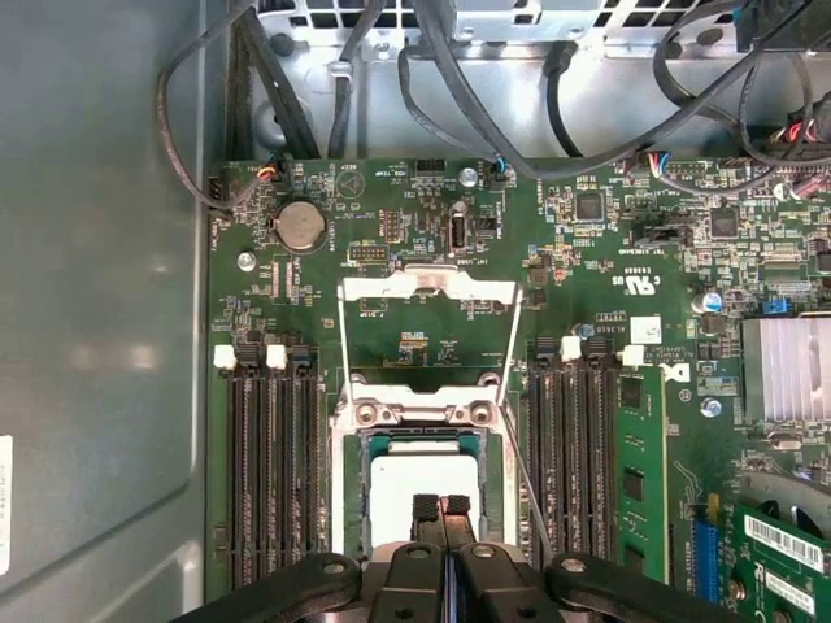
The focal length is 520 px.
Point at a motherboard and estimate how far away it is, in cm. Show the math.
Location: (590, 356)
Edges: (208, 383), (822, 394)
Size in pixels = sqrt((822 - 208)^2 + (394 - 383)^2) = 614 px
Real size ≈ 24.8 cm
Distance = focal length * real size / size in pixels = 520 * 24.8 / 614 = 21.0 cm
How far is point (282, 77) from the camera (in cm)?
23.1
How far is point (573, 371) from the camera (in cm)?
21.1
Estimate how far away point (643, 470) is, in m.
0.190
